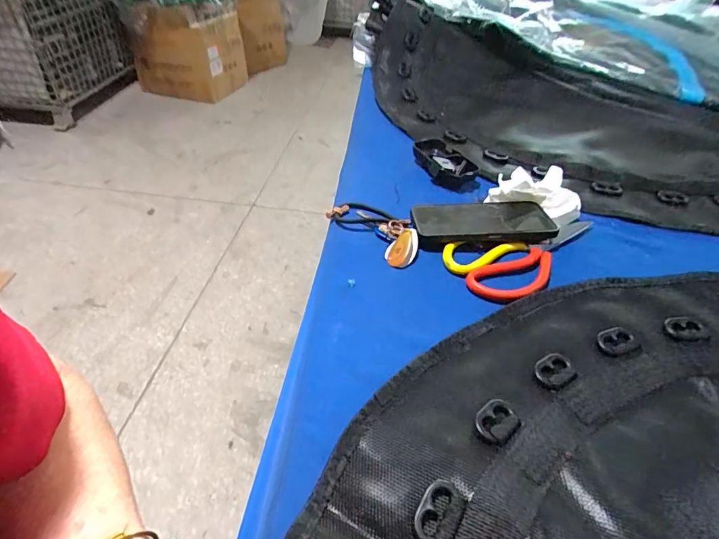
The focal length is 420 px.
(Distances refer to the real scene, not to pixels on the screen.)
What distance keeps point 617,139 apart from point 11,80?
2.734m

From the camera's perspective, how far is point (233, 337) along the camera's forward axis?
1.326m

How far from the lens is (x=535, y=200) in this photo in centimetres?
53.3

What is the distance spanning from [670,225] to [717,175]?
214 mm

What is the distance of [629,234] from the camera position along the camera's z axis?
0.538 m

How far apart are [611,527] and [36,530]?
36.8 cm

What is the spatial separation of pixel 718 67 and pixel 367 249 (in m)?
0.932

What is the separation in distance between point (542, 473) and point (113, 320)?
1.398 m

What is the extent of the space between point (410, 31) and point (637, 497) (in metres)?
1.072

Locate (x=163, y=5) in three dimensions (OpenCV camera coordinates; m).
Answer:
(-1.090, -1.474, 2.349)

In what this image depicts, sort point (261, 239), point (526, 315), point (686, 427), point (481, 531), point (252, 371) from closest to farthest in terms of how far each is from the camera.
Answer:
1. point (481, 531)
2. point (686, 427)
3. point (526, 315)
4. point (252, 371)
5. point (261, 239)

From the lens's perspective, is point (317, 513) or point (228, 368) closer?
point (317, 513)

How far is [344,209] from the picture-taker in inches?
21.22

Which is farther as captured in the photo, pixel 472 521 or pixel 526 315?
pixel 526 315

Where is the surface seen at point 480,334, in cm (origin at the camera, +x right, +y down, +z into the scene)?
(11.4, 6.1, 39.7)

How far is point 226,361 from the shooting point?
4.063ft

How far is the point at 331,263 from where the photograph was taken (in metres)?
0.472

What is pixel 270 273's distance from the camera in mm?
1577

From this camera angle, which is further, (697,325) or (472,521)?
(697,325)

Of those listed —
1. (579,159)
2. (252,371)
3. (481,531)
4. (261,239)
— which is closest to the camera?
(481,531)

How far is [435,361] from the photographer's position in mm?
362

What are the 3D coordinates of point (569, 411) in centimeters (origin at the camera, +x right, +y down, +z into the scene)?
(16.9, 11.4, 34.0)

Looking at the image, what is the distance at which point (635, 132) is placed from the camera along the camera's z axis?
0.811 m
